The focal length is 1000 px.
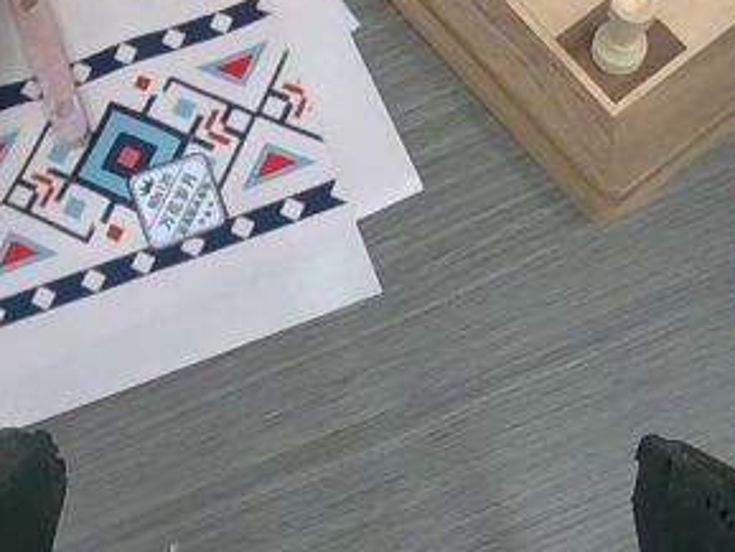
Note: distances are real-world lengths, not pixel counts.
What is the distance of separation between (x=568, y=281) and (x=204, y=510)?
0.141 m

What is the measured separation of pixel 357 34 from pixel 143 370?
14.1cm

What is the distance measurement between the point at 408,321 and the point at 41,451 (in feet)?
0.655

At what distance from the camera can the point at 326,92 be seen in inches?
14.01

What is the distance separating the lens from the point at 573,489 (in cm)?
31.3

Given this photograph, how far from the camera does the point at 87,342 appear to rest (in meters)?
0.337

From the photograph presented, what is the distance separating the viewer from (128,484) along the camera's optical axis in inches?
12.74

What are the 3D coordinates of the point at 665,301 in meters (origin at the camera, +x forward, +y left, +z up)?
(0.327, -0.097, -0.009)

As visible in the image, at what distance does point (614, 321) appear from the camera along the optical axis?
12.85 inches

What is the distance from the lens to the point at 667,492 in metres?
0.133

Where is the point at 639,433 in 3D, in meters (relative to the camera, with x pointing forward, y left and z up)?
(0.316, -0.087, -0.050)

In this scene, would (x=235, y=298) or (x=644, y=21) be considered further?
(x=235, y=298)

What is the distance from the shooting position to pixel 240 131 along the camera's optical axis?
35.4 cm

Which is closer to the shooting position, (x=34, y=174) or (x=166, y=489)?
(x=166, y=489)

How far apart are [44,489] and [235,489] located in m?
0.183

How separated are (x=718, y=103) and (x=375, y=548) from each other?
0.584 feet

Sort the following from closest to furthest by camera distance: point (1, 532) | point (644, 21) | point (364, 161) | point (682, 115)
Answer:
point (1, 532)
point (644, 21)
point (682, 115)
point (364, 161)

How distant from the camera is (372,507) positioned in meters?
0.316

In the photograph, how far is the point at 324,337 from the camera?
332 millimetres

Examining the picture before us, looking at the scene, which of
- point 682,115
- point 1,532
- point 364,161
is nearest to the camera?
point 1,532

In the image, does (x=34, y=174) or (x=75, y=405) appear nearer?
(x=75, y=405)

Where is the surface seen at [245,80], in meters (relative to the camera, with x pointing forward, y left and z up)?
(0.359, 0.043, 0.069)

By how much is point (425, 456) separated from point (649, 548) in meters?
0.180
